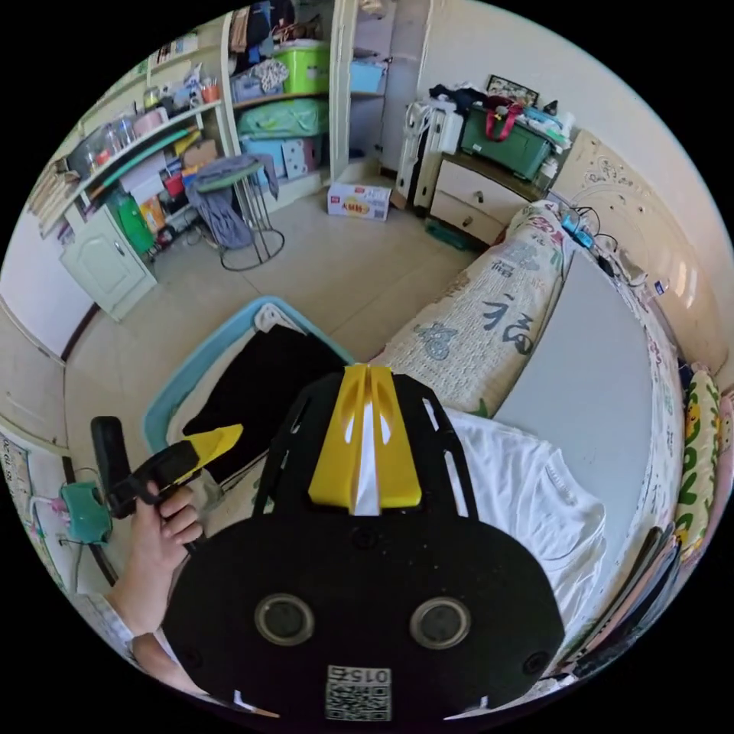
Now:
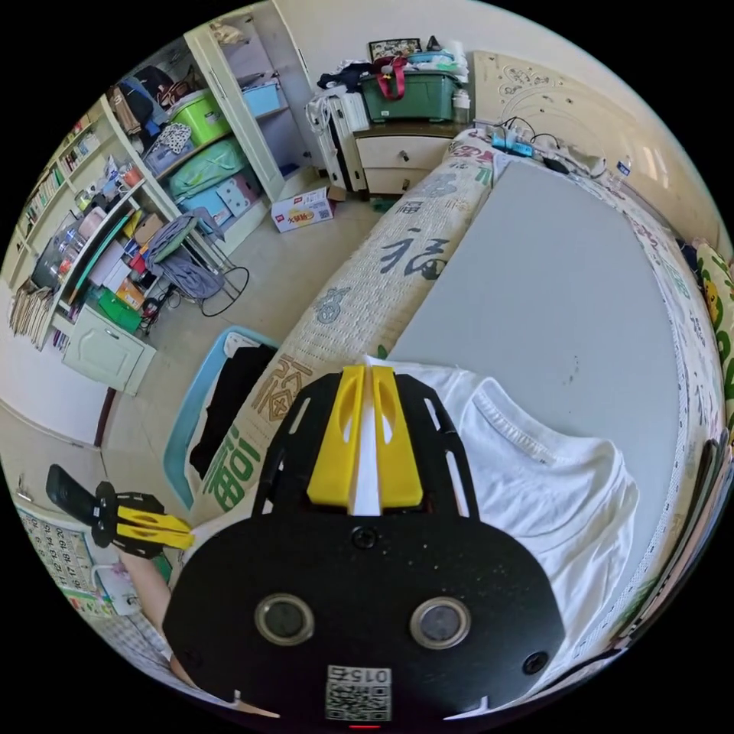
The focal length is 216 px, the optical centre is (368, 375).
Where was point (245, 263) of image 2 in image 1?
[283, 229]
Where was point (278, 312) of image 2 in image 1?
[307, 294]
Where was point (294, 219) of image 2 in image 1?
[348, 206]
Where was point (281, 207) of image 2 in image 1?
[341, 190]
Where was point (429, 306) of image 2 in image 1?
[524, 381]
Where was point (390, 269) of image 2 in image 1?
[491, 328]
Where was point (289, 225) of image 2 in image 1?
[340, 210]
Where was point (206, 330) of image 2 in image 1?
[219, 283]
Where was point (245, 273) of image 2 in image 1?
[279, 239]
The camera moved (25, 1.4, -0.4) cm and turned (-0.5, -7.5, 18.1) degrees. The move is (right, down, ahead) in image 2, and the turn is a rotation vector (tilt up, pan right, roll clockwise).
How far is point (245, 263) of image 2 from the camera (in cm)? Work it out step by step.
In image 1: (283, 229)
Lens distortion: too large to triangulate
Depth by eye: about 174.5 cm
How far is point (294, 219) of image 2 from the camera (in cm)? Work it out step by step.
In image 1: (348, 206)
Lens distortion: too large to triangulate
Depth by eye: about 168.2 cm
